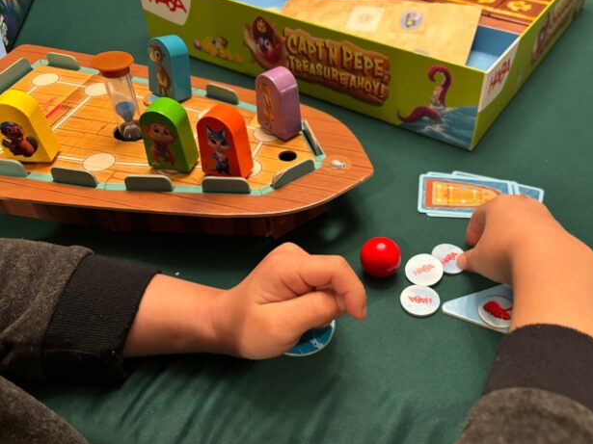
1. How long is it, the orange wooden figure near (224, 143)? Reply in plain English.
Roughly 4.5 cm.
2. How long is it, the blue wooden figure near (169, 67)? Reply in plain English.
Roughly 4.5 cm.
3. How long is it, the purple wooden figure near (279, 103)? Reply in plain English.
Roughly 4.7 cm.
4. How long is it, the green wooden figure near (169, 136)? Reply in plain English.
Roughly 4.7 cm.
